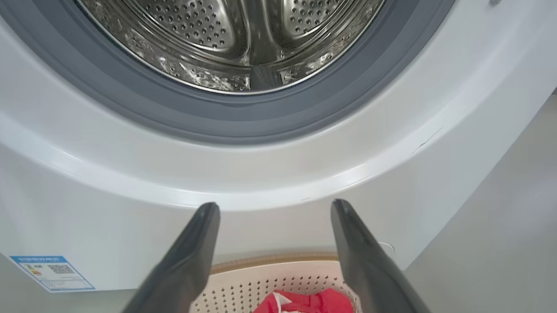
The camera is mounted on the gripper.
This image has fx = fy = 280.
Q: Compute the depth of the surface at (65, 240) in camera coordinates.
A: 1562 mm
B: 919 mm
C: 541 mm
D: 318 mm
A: D
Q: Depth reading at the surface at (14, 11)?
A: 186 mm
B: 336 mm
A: A
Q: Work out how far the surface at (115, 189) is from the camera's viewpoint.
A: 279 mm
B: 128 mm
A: A
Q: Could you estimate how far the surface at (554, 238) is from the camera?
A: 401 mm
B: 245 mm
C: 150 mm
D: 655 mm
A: D
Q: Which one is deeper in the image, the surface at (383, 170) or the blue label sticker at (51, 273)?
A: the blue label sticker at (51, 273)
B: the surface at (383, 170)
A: A
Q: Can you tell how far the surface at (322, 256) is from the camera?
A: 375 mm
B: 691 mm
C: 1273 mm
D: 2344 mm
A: A
